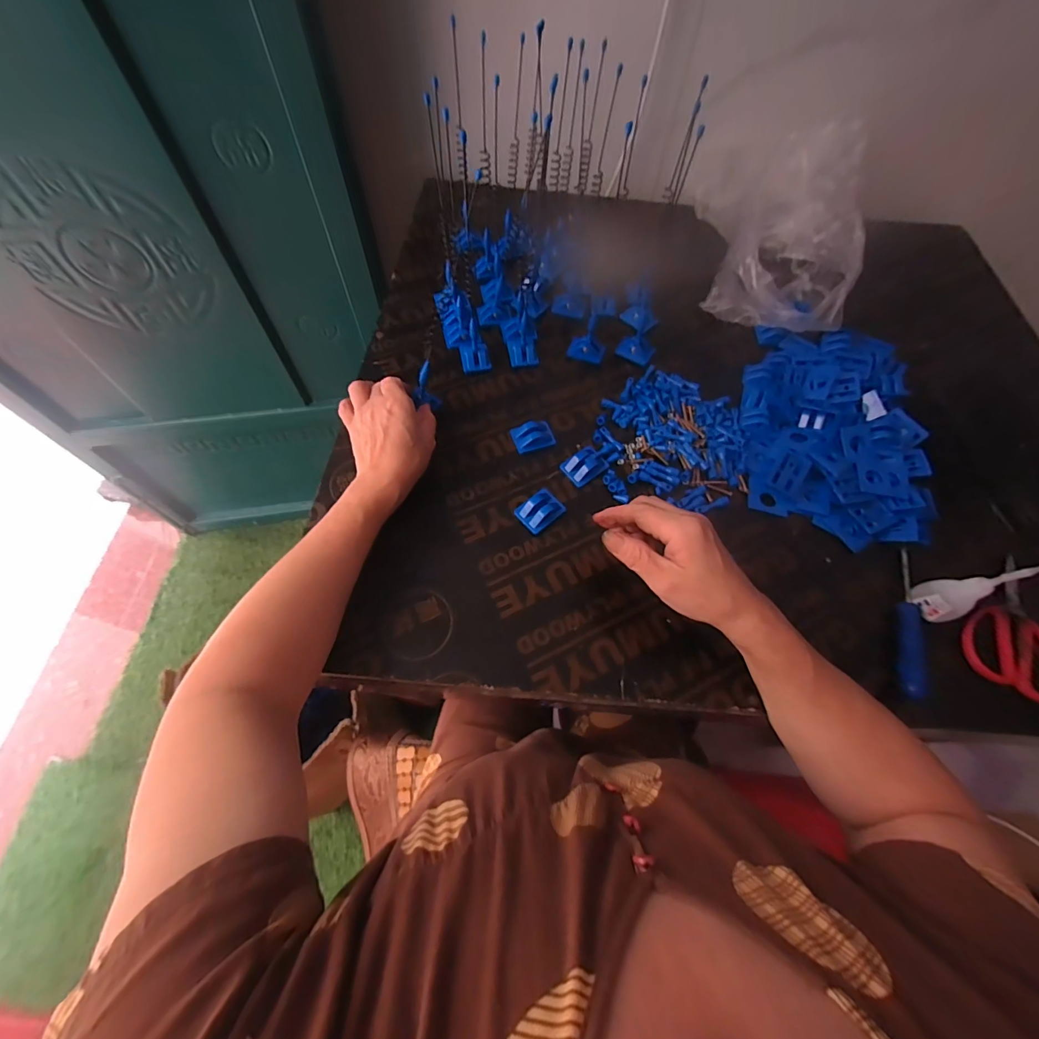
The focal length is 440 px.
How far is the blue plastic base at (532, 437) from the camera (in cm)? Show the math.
Edge pixels: (514, 445), (551, 429)
Real span ~ 4.4 cm
Apparent span = sqrt((551 - 514)**2 + (445 - 429)**2) = 40 px
Depth = focal length * real span / apparent span = 440 * 4.4 / 40 = 48.4 cm
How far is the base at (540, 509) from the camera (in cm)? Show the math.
Edge pixels: (523, 525), (556, 498)
Real span ~ 4.3 cm
Apparent span = sqrt((556 - 523)**2 + (525 - 498)**2) = 43 px
Depth = focal length * real span / apparent span = 440 * 4.3 / 43 = 44.0 cm
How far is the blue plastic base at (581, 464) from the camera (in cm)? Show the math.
Edge pixels: (568, 479), (601, 454)
Real span ~ 4.3 cm
Apparent span = sqrt((601 - 568)**2 + (479 - 454)**2) = 41 px
Depth = focal length * real span / apparent span = 440 * 4.3 / 41 = 46.1 cm
